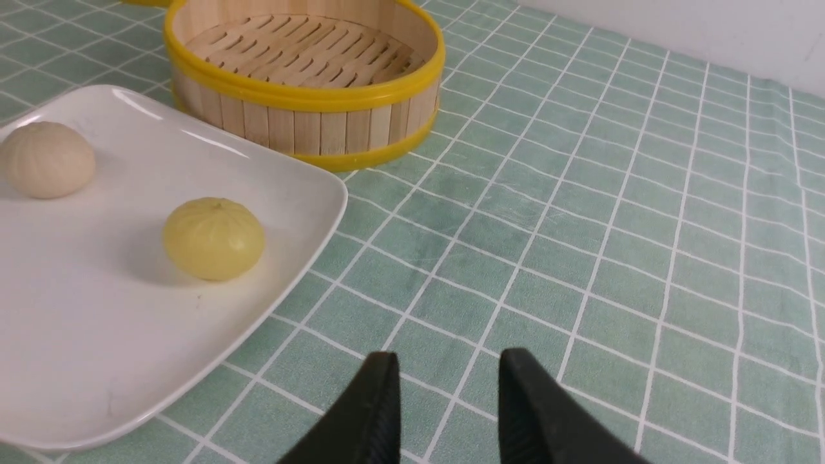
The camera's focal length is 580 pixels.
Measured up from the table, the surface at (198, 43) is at 3 cm.
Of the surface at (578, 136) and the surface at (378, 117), the surface at (578, 136) is lower.
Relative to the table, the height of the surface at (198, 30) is 4 cm.
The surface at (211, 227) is 4 cm above the table.
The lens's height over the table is 27 cm.
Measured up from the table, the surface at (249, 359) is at 0 cm.
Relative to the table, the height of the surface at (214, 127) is 2 cm.
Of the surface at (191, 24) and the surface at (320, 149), the surface at (320, 149) is lower.
